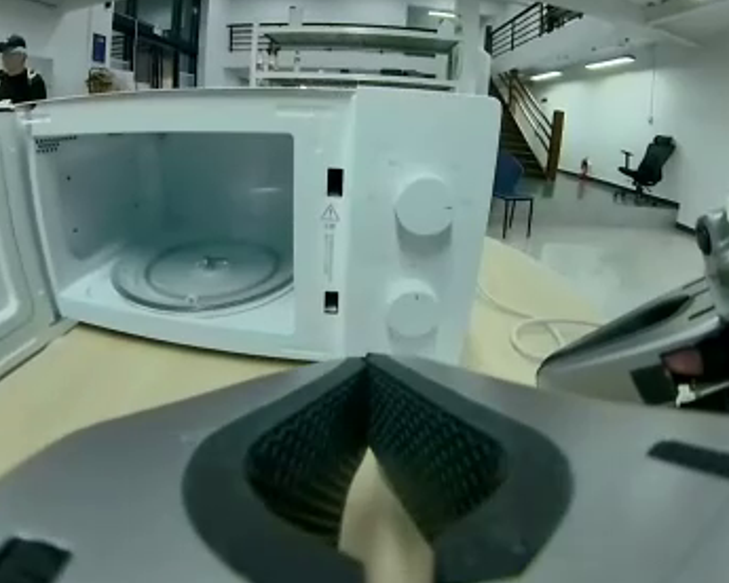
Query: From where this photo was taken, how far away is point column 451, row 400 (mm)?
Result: 81 millimetres.
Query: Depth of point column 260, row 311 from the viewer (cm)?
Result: 33 centimetres.
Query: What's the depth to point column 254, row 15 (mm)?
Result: 3928 millimetres.
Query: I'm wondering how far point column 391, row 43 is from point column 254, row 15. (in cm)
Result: 351 centimetres.
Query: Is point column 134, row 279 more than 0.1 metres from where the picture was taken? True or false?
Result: True.
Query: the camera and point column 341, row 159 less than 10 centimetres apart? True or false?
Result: False.
